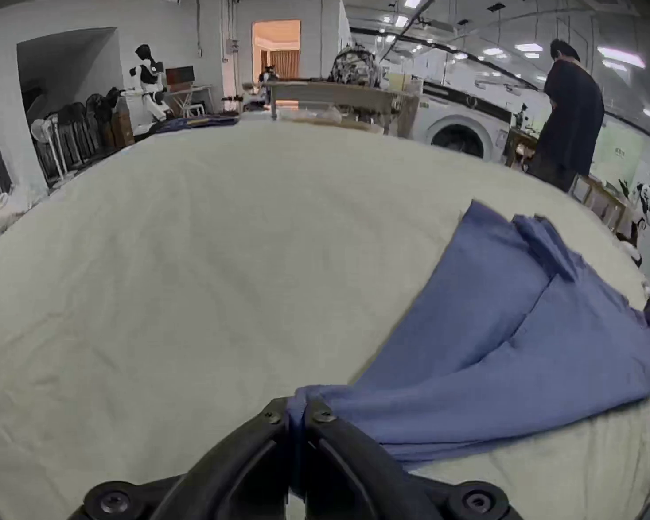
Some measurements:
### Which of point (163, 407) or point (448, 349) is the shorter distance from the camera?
point (163, 407)

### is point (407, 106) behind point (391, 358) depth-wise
yes

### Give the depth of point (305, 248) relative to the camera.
25.5 cm

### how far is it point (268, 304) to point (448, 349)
15.1 cm

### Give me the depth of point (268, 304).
19.4 cm

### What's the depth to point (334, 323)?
19.0 cm

